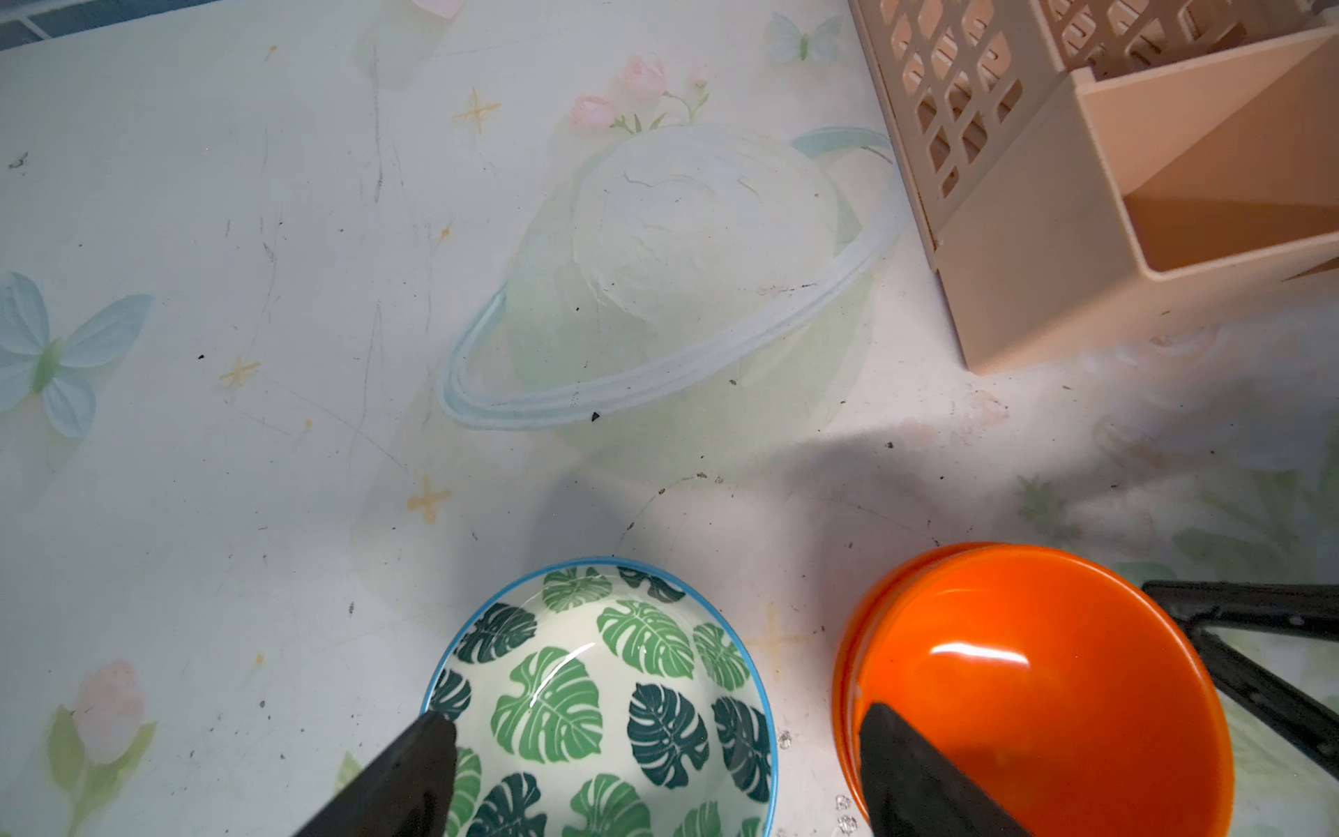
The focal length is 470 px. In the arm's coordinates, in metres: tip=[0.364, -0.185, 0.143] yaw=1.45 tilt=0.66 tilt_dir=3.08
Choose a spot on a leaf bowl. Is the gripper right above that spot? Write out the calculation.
Leaf bowl: at (602, 696)
Spot straight below the gripper: (668, 625)
Error right in the picture ≈ -0.029 m
Error up in the picture ≈ -0.030 m
Picture right, in the arm's axes = (cos(yaw), sin(yaw)) = (cos(1.45), sin(1.45)) = (0.121, 0.993)
Picture up, in the arm's axes = (-sin(yaw), cos(yaw)) = (-0.993, 0.121)
Move = error right × picture right + error up × picture up = -0.029 × (0.121, 0.993) + (-0.030) × (-0.993, 0.121) = (0.026, -0.032) m
New position = tip + move = (0.364, -0.185) + (0.026, -0.032) = (0.390, -0.217) m
Distance to move = √(0.026² + (-0.032)²) = 0.041 m
Lined up (within 0.02 m)? 0.041 ≥ 0.02, so no
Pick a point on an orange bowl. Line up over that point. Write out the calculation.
Orange bowl: at (1015, 674)
Spot straight below the gripper: (668, 625)
Error right in the picture ≈ 0.135 m
Error up in the picture ≈ -0.017 m
Picture right, in the arm's axes = (cos(yaw), sin(yaw)) = (cos(1.45), sin(1.45)) = (0.121, 0.993)
Picture up, in the arm's axes = (-sin(yaw), cos(yaw)) = (-0.993, 0.121)
Move = error right × picture right + error up × picture up = 0.135 × (0.121, 0.993) + (-0.017) × (-0.993, 0.121) = (0.033, 0.132) m
New position = tip + move = (0.364, -0.185) + (0.033, 0.132) = (0.397, -0.053) m
Distance to move = √(0.033² + 0.132²) = 0.136 m
Already lined up (within 0.02 m)? 0.136 ≥ 0.02, so no
